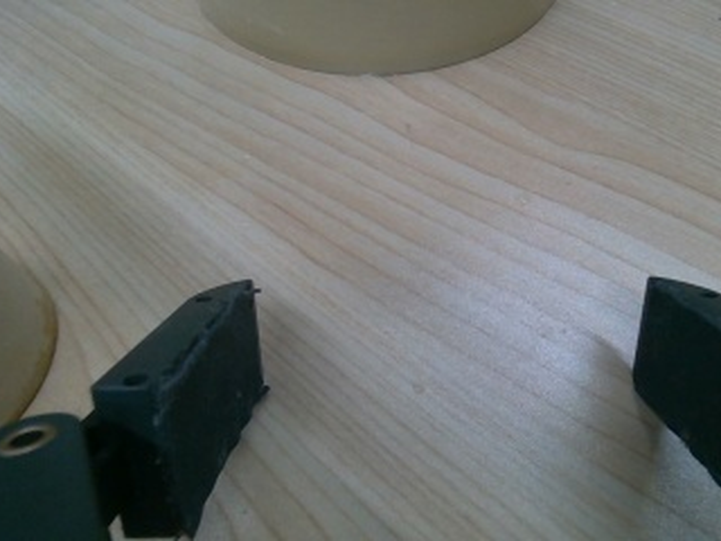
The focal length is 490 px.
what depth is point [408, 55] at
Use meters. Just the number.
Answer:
0.14
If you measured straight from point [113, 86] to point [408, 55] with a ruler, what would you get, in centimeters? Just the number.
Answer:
9
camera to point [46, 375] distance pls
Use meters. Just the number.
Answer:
0.11
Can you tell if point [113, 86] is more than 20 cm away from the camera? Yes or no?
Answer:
No
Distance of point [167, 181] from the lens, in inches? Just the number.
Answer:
5
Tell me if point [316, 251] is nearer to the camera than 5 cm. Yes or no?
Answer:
No
